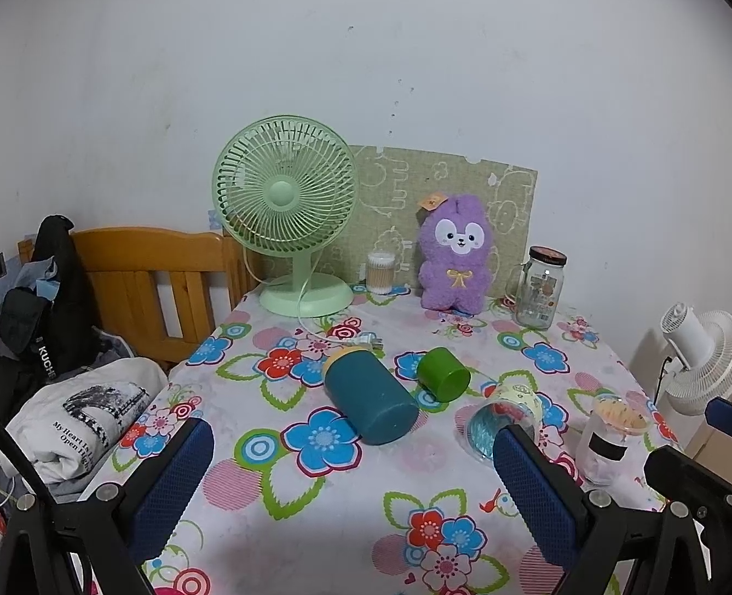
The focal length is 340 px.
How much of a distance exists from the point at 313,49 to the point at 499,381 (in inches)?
26.37

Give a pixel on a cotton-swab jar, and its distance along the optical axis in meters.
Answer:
(381, 270), 0.653 meters

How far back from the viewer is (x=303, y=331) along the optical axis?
0.518 meters

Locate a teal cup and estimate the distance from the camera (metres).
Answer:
(369, 394), 0.316 metres

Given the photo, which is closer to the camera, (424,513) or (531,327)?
(424,513)

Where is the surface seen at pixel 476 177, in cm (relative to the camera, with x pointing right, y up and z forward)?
(21.7, 23.9, 61.1)

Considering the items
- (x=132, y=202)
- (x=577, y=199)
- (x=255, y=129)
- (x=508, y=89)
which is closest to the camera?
(x=255, y=129)

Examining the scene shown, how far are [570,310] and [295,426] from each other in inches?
25.35

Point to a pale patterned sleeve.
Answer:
[503,419]

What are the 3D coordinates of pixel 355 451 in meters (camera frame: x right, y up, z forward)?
(-0.009, -0.151, 0.307)

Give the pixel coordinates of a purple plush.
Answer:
(451, 260)

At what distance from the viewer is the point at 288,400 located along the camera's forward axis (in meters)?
0.371

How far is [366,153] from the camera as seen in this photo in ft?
2.012

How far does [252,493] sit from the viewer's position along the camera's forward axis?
0.249 m

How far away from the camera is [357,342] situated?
0.474 meters

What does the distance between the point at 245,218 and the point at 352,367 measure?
27.2 centimetres

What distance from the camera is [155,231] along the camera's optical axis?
0.655 metres

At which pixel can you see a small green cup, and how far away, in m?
(442, 373), 0.369 m

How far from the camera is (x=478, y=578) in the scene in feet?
0.592

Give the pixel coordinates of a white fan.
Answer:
[703, 358]

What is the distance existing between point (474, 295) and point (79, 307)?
94.5 centimetres

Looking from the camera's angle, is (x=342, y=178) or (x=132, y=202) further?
(x=132, y=202)

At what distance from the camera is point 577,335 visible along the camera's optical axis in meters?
0.555
